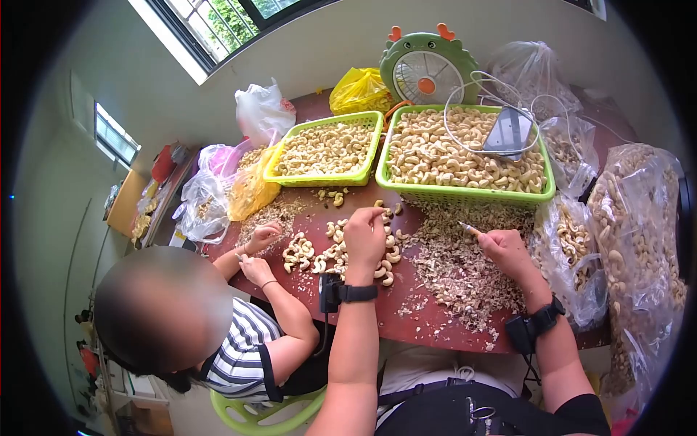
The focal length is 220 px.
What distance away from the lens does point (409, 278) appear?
15.80 inches

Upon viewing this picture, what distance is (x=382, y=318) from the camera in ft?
1.26

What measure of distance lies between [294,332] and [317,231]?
0.792 ft

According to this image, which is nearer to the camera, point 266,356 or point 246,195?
point 266,356

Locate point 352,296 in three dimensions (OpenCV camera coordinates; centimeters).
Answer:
(-0.3, 10.4, 33.2)

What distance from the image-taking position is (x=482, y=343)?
295 millimetres

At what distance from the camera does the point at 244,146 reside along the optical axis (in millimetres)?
861

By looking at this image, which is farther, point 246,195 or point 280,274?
point 246,195

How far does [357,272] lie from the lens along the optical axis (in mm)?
338

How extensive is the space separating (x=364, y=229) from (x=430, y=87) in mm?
393

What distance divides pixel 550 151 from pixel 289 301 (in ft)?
2.08

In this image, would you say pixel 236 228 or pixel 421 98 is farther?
pixel 236 228

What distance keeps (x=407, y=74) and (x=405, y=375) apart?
2.560ft

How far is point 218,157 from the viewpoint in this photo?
2.702 feet

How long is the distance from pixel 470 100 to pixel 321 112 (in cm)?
61.6

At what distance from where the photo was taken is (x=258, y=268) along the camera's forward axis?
449 millimetres

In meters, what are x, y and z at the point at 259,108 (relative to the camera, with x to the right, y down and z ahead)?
(-0.385, -0.487, 0.749)

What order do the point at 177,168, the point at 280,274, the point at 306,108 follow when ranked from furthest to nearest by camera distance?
the point at 177,168 → the point at 306,108 → the point at 280,274

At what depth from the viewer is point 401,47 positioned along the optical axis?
387 mm

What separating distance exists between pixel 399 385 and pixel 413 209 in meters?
0.39

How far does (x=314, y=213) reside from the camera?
0.56m

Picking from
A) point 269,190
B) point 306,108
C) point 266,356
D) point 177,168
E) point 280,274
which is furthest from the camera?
point 177,168

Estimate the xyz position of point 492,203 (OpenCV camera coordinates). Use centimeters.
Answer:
(25.9, -4.8, 36.1)
